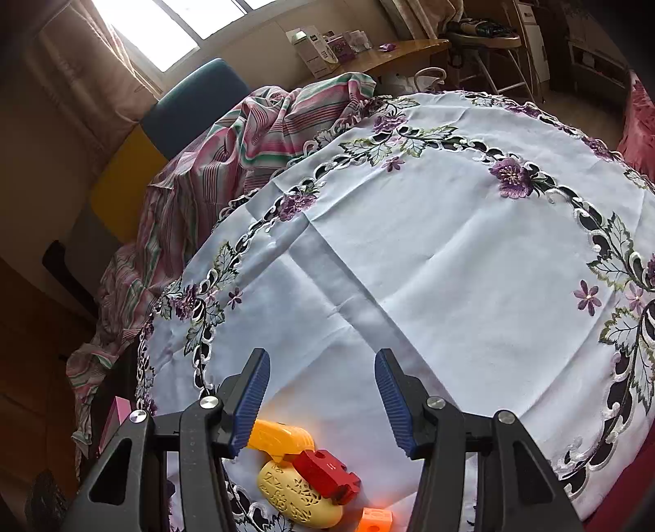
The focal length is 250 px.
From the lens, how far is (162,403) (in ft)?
0.876

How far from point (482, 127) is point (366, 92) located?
0.246 m

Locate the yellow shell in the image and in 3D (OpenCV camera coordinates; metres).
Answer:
[282,438], at (-0.032, 0.126, 0.151)

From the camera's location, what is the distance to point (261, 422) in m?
0.169

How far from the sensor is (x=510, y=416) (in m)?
0.059

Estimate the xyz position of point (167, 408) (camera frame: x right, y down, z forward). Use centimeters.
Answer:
(-22.4, 19.4, 25.8)

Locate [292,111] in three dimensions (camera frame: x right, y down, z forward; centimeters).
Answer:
(-6.4, -30.0, 41.8)

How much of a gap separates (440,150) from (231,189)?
384 millimetres

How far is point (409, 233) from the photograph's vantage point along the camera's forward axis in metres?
0.231

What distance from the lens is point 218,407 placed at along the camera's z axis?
0.069 meters

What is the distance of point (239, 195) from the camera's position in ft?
1.488

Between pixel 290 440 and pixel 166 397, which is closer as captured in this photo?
pixel 290 440

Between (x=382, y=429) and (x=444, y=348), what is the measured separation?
73mm

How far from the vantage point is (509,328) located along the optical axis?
14.1cm

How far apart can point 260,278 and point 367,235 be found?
5.41 inches

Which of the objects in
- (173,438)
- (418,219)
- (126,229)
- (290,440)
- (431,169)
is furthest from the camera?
(126,229)

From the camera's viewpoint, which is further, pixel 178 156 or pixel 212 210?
pixel 178 156

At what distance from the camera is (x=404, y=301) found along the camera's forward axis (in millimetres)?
196
